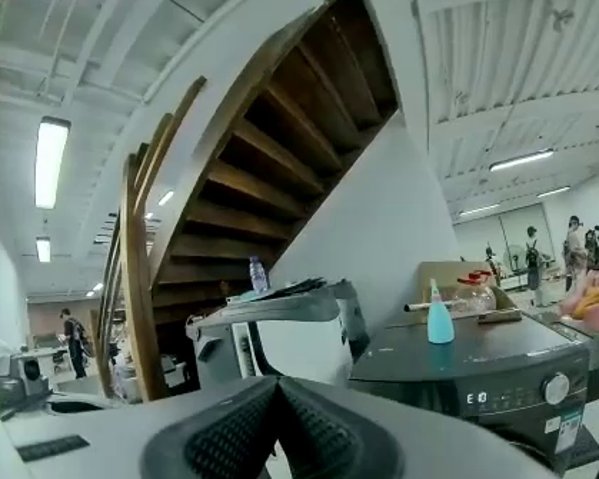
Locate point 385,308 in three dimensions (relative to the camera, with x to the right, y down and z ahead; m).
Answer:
(0.787, 0.607, 1.825)

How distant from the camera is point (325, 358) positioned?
0.726 metres

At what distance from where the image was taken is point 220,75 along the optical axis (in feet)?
3.619

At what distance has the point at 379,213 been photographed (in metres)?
1.958

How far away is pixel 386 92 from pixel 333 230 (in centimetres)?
139.5

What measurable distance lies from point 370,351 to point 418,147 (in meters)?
2.002

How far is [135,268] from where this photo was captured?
1262 millimetres

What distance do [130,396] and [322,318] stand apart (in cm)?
173.3

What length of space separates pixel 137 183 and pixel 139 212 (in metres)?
0.226

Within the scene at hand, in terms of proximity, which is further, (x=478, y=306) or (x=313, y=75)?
(x=313, y=75)

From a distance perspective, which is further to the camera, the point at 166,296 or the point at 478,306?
the point at 166,296

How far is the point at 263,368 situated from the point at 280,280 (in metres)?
1.550

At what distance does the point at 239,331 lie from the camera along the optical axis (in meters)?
0.775

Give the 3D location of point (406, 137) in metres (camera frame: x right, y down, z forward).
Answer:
(1.037, -1.000, 1.935)

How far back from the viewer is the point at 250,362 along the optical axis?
28.68 inches

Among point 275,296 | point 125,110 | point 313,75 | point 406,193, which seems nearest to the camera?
point 275,296

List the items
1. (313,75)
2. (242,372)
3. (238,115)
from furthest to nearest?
1. (313,75)
2. (238,115)
3. (242,372)

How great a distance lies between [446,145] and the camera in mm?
2762

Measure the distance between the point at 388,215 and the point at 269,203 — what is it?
3.529ft

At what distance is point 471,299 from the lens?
100.2 cm

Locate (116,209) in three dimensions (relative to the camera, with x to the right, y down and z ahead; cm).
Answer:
(-235.4, -46.1, 226.9)

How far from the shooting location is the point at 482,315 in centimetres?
71.1

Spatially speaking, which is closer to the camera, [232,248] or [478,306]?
[478,306]
